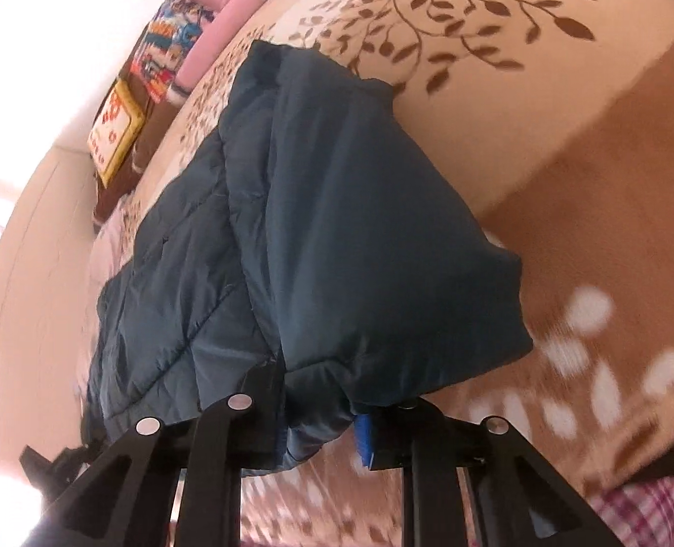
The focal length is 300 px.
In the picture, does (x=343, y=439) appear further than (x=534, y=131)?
Yes

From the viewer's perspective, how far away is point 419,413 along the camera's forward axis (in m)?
0.078

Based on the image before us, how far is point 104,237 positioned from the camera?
85.5 cm

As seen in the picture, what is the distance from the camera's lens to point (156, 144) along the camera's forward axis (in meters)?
0.833

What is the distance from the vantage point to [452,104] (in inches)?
6.55

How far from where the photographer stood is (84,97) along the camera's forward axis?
963 mm

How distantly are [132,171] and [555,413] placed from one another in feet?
4.067

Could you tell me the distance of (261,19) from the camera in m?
0.507

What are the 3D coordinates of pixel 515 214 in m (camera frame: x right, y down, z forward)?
(0.090, -0.029, 0.133)

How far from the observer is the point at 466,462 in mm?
63

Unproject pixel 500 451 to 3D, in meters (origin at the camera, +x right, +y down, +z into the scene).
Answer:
(0.041, 0.043, 0.058)

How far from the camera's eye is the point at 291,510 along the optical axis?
188 millimetres

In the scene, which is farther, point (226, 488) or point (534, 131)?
point (534, 131)

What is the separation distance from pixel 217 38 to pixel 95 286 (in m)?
0.876

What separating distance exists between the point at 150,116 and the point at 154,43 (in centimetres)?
28.3

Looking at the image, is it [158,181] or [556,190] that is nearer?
[556,190]

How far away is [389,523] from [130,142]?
1301 mm

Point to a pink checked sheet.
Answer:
(642, 504)
